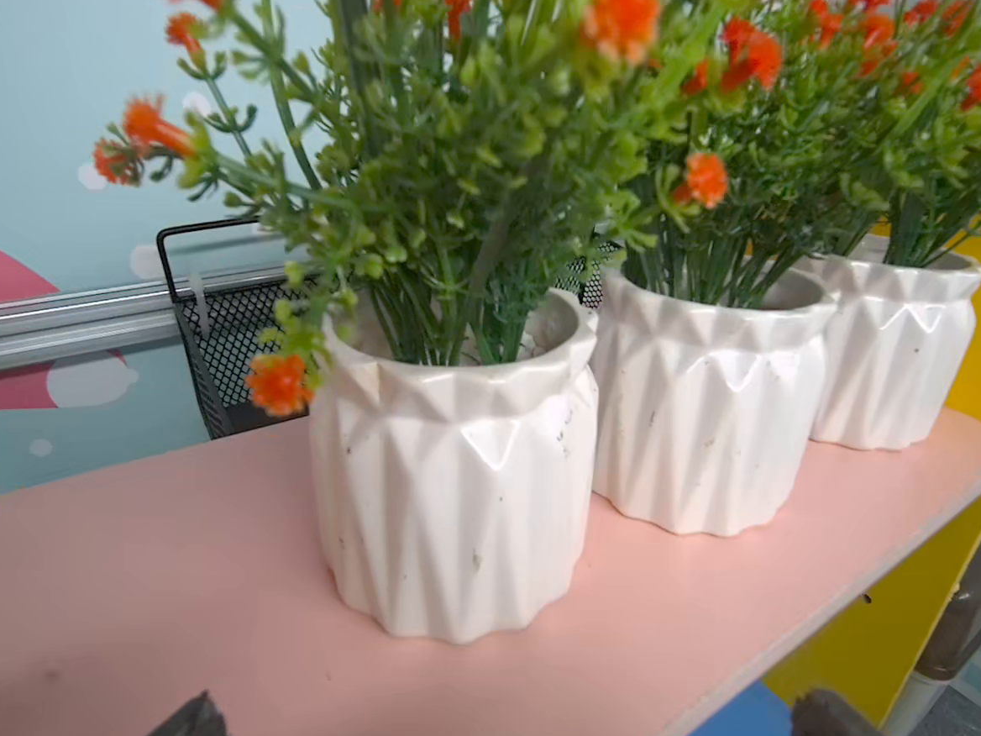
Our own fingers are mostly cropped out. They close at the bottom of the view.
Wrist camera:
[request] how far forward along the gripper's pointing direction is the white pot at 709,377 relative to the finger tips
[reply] The white pot at 709,377: 10.9 centimeters.
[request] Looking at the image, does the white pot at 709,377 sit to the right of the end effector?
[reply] Yes
